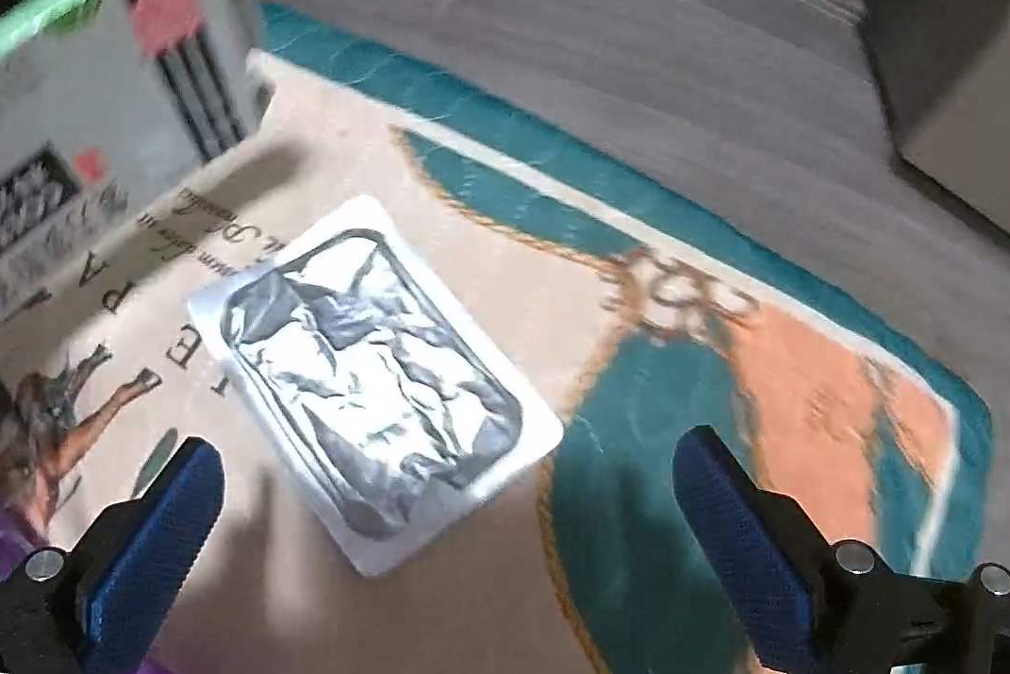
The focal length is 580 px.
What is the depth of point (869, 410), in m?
0.159
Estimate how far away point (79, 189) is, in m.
0.122
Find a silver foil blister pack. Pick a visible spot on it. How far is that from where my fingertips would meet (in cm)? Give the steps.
Where the fingertips would meet: at (455, 441), depth ≈ 12.9 cm
Silver foil blister pack: at (374, 375), depth ≈ 16.5 cm
Forward = object depth − fingertip depth = 16.5 − 12.9 = 3.6 cm
Right of the fingertips ≈ -2.3 cm
Down from the fingertips ≈ -0.9 cm
Total distance = √(forward² + right² + down²) = √(3.6² + (-2.3)² + (-0.9)²) = 4.4 cm
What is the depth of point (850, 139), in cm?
56.5
